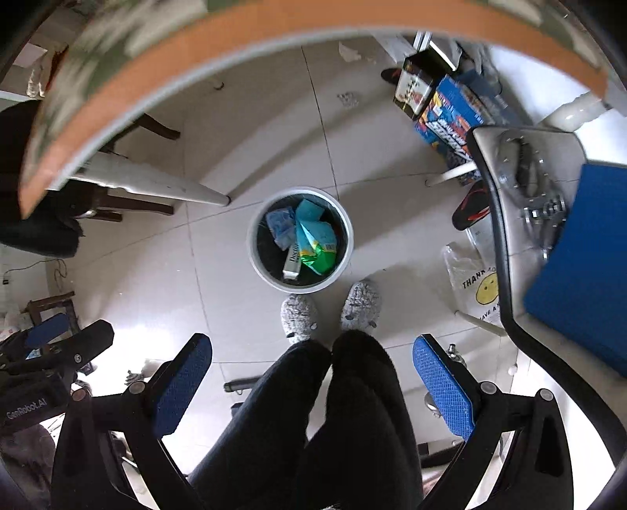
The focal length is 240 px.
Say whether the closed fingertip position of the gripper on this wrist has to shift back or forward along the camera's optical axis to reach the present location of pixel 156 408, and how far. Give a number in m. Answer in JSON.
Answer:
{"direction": "back", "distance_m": 0.072}

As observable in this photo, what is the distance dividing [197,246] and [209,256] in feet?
0.224

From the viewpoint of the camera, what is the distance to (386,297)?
0.798 meters

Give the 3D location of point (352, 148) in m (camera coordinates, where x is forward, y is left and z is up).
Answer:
(0.761, -0.142, 0.416)

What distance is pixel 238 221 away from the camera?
840mm

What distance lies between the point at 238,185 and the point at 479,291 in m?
0.923

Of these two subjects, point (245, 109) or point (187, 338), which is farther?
point (187, 338)

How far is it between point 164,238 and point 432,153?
112.3 cm

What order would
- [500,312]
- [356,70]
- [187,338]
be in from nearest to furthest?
1. [500,312]
2. [356,70]
3. [187,338]

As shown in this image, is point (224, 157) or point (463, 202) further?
point (224, 157)

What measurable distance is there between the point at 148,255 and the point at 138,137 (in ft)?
2.108

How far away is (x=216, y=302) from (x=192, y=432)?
2.826 ft

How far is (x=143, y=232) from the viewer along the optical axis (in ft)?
2.985

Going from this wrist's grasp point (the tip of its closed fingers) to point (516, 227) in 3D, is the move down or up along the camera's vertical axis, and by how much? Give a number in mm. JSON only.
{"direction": "up", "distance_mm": 111}

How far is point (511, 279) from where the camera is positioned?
338 mm

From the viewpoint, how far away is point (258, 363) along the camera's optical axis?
88.8 centimetres

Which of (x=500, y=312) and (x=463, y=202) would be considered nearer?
(x=500, y=312)

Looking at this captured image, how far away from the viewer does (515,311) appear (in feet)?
1.095

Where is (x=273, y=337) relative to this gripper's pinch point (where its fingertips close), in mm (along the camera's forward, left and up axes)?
(738, 145, -221)

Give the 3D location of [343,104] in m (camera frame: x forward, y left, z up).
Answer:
(0.745, -0.116, 0.608)

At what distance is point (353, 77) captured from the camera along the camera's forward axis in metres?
0.723

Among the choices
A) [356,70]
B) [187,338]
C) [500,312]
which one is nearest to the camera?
[500,312]

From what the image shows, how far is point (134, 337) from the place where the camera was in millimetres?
985

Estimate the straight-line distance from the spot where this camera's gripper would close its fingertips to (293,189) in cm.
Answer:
46.7

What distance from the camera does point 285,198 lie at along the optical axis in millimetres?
561

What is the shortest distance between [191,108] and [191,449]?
1868 mm

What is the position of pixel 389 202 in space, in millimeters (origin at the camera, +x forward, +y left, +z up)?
(765, -262, 221)
